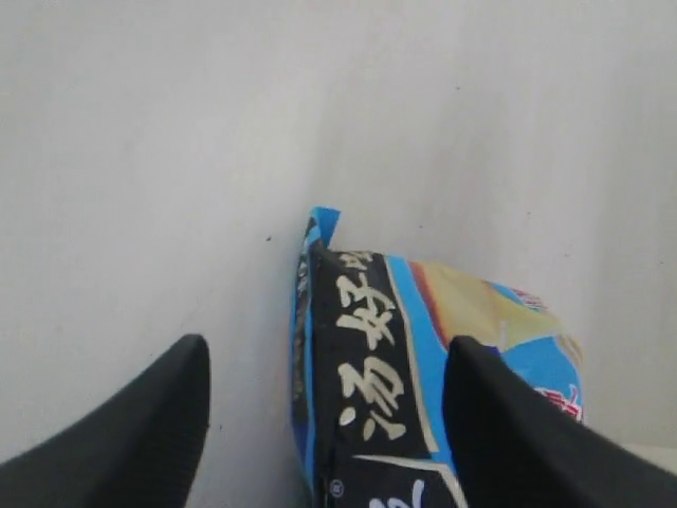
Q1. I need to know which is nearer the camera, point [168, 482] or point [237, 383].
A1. point [168, 482]

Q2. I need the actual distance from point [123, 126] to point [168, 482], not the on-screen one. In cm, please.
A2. 12.6 centimeters

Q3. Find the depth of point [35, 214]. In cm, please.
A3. 15.8 centimeters

